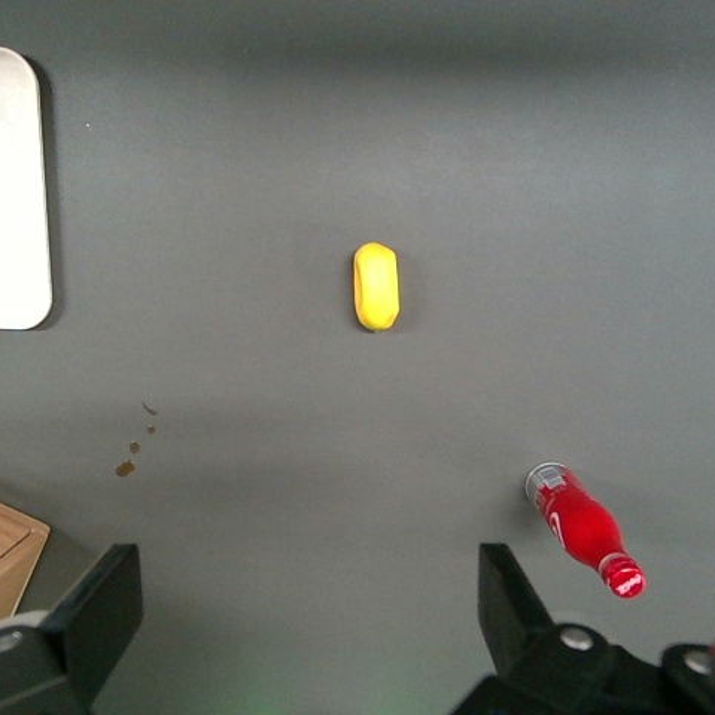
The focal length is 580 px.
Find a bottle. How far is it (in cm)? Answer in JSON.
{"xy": [578, 520], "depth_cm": 50.0}
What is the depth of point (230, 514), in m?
0.626
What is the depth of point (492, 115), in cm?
54.9
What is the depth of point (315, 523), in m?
0.627
